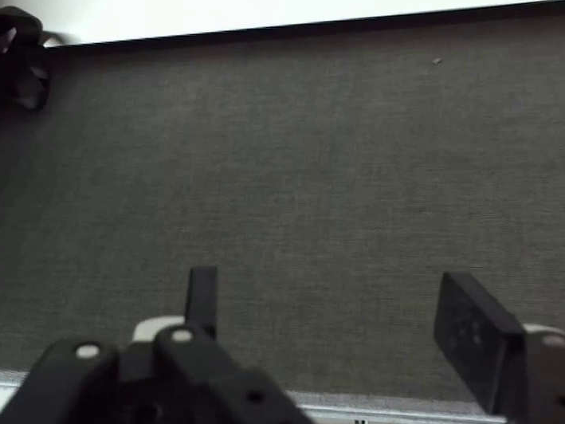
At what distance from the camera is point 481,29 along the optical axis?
617 mm

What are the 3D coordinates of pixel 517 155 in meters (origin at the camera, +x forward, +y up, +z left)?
(0.521, 0.048, -0.198)

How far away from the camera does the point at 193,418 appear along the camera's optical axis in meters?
0.101

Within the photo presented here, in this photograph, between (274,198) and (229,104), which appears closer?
(274,198)

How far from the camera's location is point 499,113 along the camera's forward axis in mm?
551

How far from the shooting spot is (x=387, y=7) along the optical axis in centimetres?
62.0

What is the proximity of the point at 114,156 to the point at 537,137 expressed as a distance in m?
0.396

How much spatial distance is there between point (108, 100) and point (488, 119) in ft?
1.285

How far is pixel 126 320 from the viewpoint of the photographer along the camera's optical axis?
475 mm

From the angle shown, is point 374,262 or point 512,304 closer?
point 512,304

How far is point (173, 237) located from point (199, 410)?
16.99 inches

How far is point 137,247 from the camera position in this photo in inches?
20.43

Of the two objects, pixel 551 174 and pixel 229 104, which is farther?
pixel 229 104

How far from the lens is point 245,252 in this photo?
50.1 centimetres

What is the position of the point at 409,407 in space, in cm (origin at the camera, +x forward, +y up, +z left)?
(40.3, -13.3, -8.5)

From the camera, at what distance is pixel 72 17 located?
2.138 ft

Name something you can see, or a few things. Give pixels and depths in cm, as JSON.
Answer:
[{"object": "grey partition", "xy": [301, 160], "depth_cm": 55.4}]
